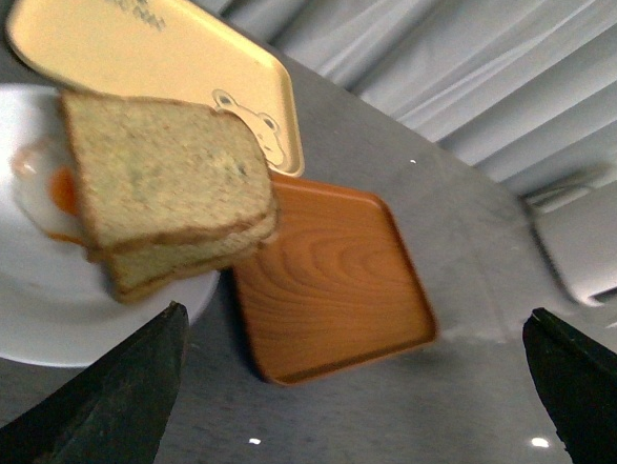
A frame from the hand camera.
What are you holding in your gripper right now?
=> Nothing, it's empty
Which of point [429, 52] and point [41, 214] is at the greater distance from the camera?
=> point [429, 52]
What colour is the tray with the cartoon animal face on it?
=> Pale yellow
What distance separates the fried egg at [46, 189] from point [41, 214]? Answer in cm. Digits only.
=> 1.6
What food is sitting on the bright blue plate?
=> The plate is white, not blue, and it has bread and an egg on it.
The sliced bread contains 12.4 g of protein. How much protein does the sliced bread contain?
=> The sliced bread contains 12.4 g of protein.
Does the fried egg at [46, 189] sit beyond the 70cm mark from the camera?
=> no
